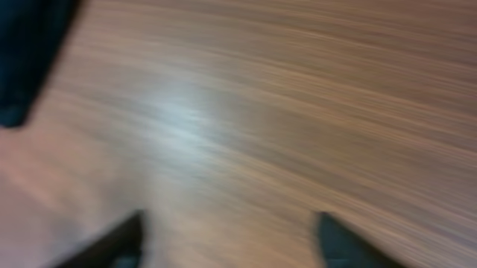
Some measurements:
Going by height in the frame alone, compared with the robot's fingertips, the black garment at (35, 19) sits higher.
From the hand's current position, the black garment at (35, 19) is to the left.
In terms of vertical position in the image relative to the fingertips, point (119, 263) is further down.
